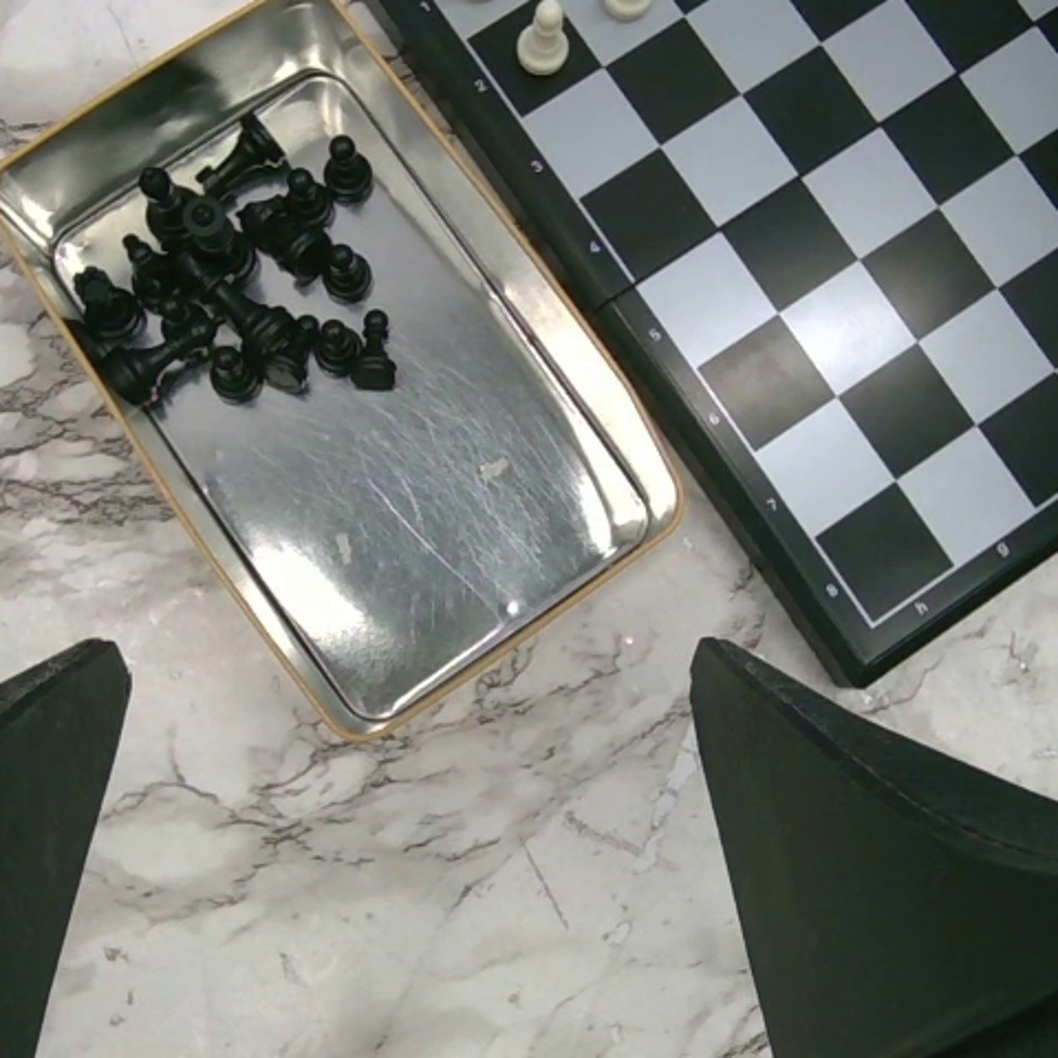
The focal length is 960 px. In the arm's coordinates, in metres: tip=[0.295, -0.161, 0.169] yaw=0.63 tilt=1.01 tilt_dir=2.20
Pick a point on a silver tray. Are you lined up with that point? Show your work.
Silver tray: at (406, 516)
Where the gripper would land if it went straight down: (419, 665)
Error right in the image ≈ -0.004 m
Error up in the image ≈ 0.047 m
Image right, in the arm's axes = (cos(yaw), sin(yaw)) = (cos(0.63), sin(0.63)) = (0.808, 0.589)
Image up, in the arm's axes = (-sin(yaw), cos(yaw)) = (-0.589, 0.808)
Move = error right · image right + error up · image up = -0.004 · (0.808, 0.589) + 0.047 · (-0.589, 0.808) = (-0.031, 0.036) m
Target = tip + move = (0.295, -0.161) + (-0.031, 0.036) = (0.264, -0.125) m
Length of the move = √((-0.031)² + 0.036²) = 0.048 m
Lined up (within 0.02 m)? 0.048 ≥ 0.02, so no
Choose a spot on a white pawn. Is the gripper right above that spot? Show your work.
White pawn: at (549, 49)
Where the gripper would land if it went straight down: (419, 665)
Error right in the image ≈ 0.041 m
Error up in the image ≈ 0.193 m
Image right, in the arm's axes = (cos(yaw), sin(yaw)) = (cos(0.63), sin(0.63)) = (0.808, 0.589)
Image up, in the arm's axes = (-sin(yaw), cos(yaw)) = (-0.589, 0.808)
Move = error right · image right + error up · image up = 0.041 · (0.808, 0.589) + 0.193 · (-0.589, 0.808) = (-0.081, 0.180) m
Target = tip + move = (0.295, -0.161) + (-0.081, 0.180) = (0.214, 0.019) m
Length of the move = √((-0.081)² + 0.180²) = 0.197 m
Lined up (within 0.02 m)? 0.197 ≥ 0.02, so no
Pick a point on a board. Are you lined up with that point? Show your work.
Board: at (959, 241)
Where the gripper would land if it went straight down: (419, 665)
Error right in the image ≈ 0.171 m
Error up in the image ≈ 0.134 m
Image right, in the arm's axes = (cos(yaw), sin(yaw)) = (cos(0.63), sin(0.63)) = (0.808, 0.589)
Image up, in the arm's axes = (-sin(yaw), cos(yaw)) = (-0.589, 0.808)
Move = error right · image right + error up · image up = 0.171 · (0.808, 0.589) + 0.134 · (-0.589, 0.808) = (0.059, 0.209) m
Target = tip + move = (0.295, -0.161) + (0.059, 0.209) = (0.354, 0.048) m
Length of the move = √(0.059² + 0.209²) = 0.217 m
Lined up (within 0.02 m)? 0.217 ≥ 0.02, so no
